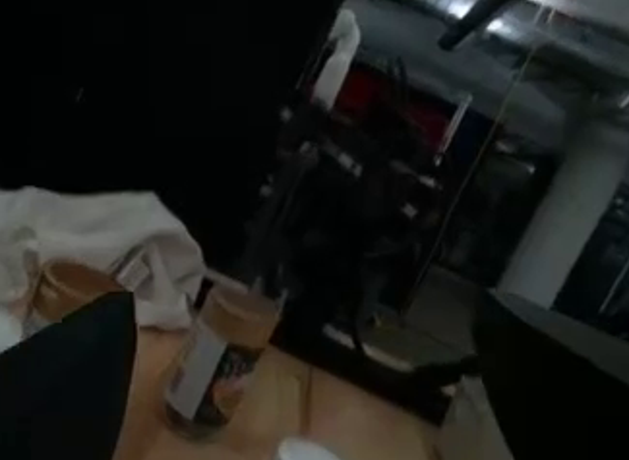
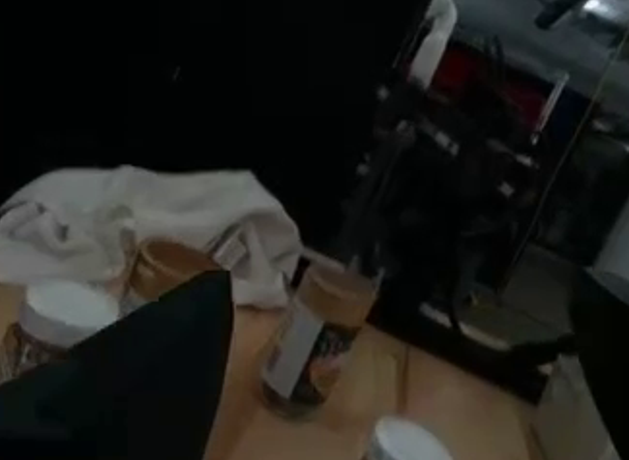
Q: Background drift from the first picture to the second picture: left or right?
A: right
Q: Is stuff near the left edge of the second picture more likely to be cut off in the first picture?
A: yes
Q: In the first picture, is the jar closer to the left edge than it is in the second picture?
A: yes
